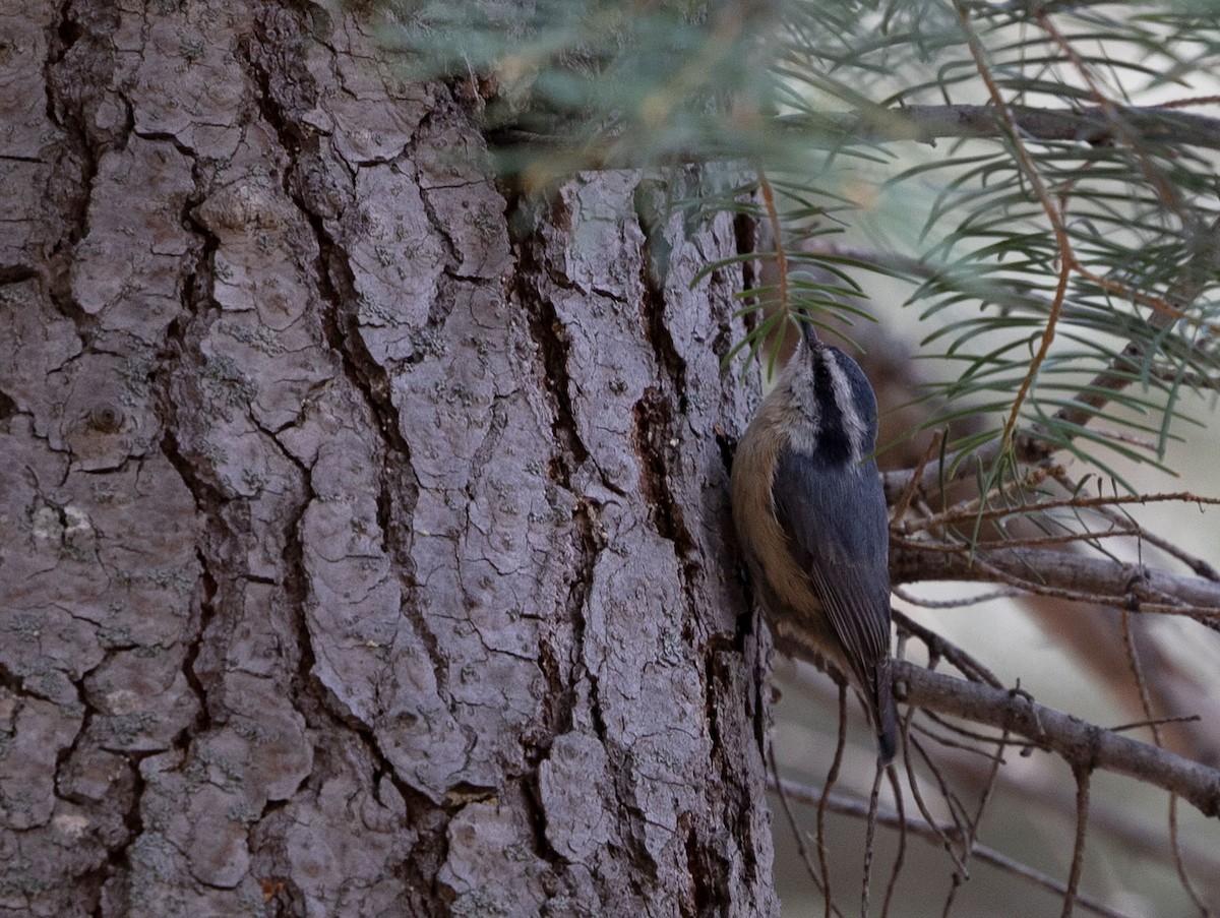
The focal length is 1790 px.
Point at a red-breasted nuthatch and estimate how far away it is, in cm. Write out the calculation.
Position in the image: (819, 518)
Edges: (801, 321), (882, 760)
Span in pixels = √((882 - 801)² + (760 - 321)²) = 446 px
Actual span ≈ 11.0 cm
Depth = focal length × actual span / span in pixels = 1790 × 11.0 / 446 = 44.1 cm
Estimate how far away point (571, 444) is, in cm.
35.7
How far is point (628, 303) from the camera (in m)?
0.372
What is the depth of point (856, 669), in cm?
43.3
